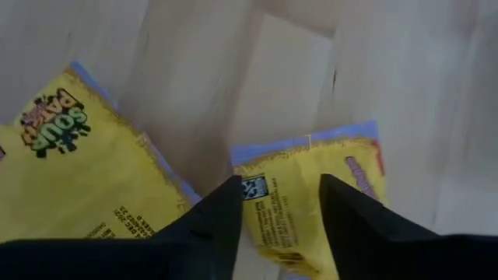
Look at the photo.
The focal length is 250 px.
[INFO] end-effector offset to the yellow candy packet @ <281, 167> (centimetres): right: 0.2, up: 0.8 and back: 0.1
